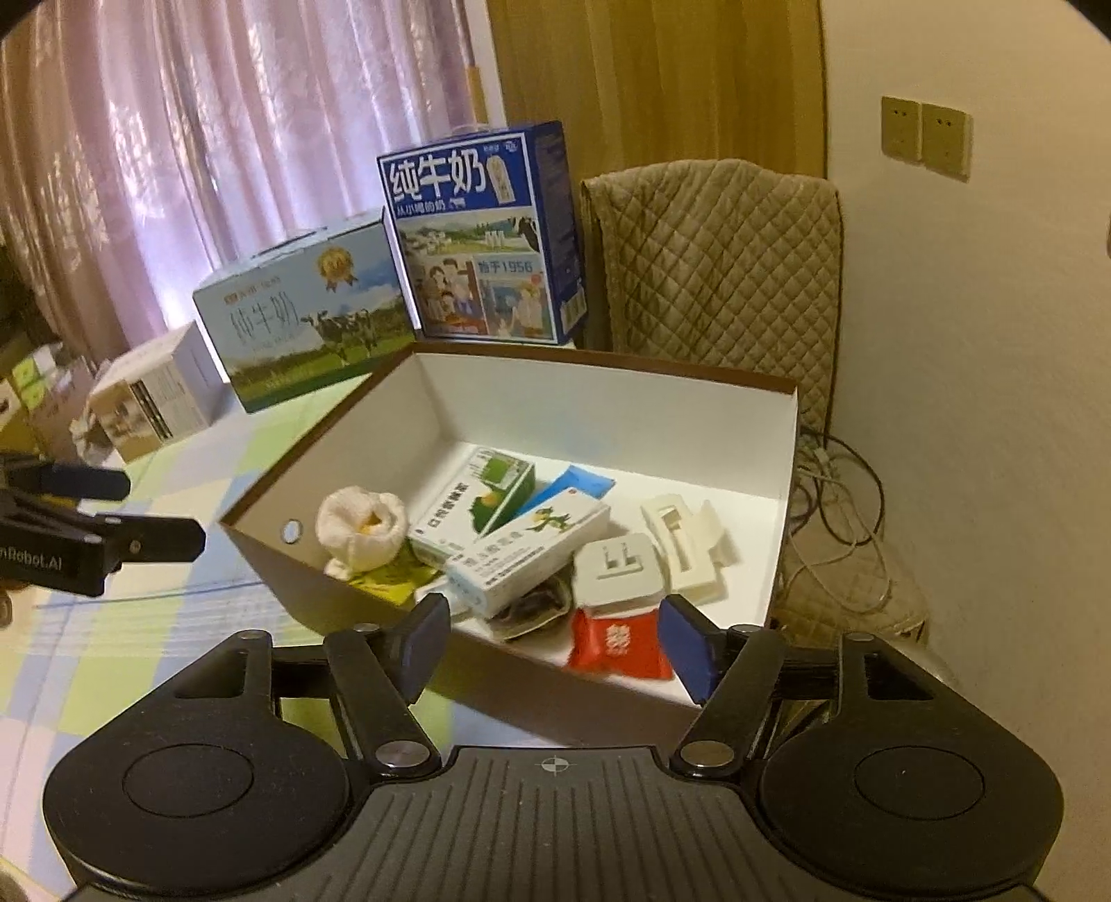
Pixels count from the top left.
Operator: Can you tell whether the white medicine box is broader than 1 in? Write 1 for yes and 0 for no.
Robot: 1
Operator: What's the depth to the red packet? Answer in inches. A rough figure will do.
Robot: about 12 in
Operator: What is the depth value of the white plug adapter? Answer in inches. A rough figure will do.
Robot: about 13 in
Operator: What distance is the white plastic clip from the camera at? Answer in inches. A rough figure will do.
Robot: about 14 in
